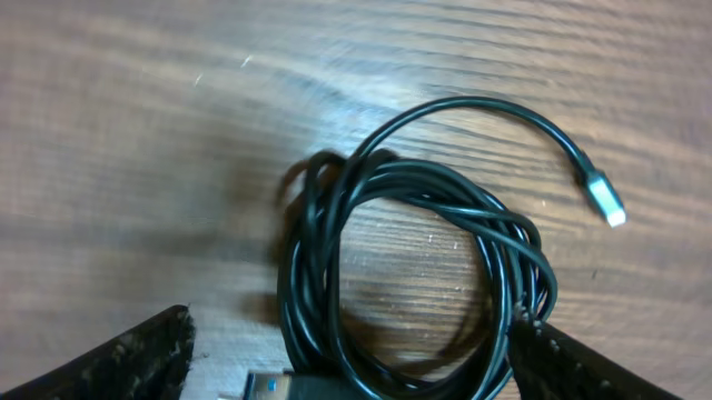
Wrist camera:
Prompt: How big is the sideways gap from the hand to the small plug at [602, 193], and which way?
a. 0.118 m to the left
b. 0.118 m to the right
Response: b

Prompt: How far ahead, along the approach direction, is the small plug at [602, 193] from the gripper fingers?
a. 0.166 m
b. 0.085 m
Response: b

